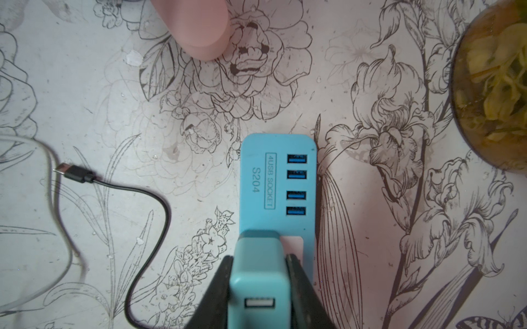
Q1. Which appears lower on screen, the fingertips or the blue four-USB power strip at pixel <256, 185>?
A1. The fingertips.

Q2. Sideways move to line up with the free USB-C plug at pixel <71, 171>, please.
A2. Left by 13.6 centimeters.

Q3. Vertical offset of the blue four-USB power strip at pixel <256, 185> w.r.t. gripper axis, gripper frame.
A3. Up by 2.4 centimeters.

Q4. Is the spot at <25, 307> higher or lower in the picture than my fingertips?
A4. Lower.

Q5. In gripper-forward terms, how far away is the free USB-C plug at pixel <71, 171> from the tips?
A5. Approx. 5.2 centimeters.

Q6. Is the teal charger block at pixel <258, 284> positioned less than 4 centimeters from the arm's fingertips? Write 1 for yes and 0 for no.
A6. 1

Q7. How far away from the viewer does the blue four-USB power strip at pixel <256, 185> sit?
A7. Approx. 11.5 centimeters.

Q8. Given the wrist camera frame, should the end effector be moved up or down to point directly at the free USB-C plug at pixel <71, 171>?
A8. Up.

